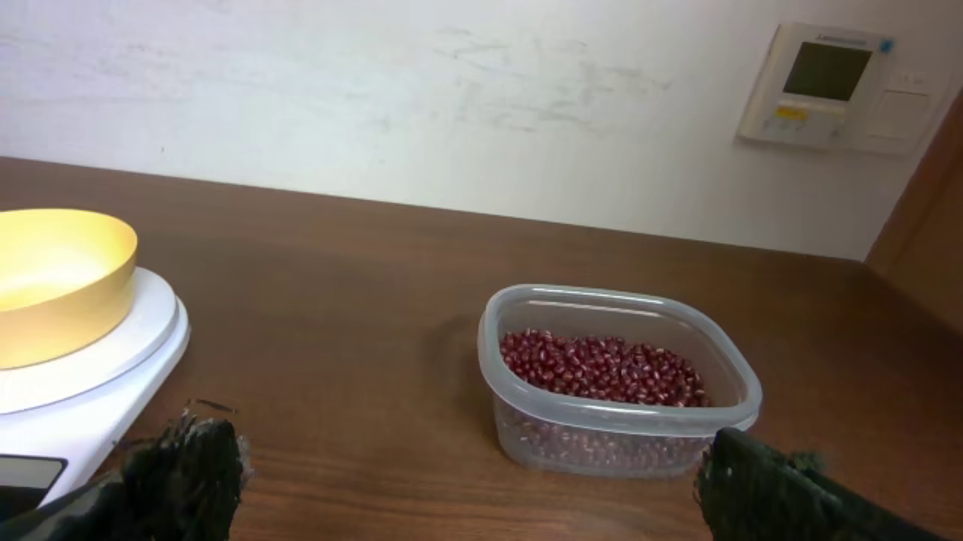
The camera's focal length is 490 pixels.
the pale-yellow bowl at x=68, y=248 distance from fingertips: 358 mm.
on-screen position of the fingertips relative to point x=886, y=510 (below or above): Above.
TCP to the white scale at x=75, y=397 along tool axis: 139 mm.
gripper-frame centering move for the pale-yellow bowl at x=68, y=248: Left: 274 mm / down: 50 mm.
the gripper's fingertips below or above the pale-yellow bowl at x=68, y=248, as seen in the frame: Below.
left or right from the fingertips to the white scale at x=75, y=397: Left.
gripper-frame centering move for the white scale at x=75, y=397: Left: 222 mm / down: 104 mm.
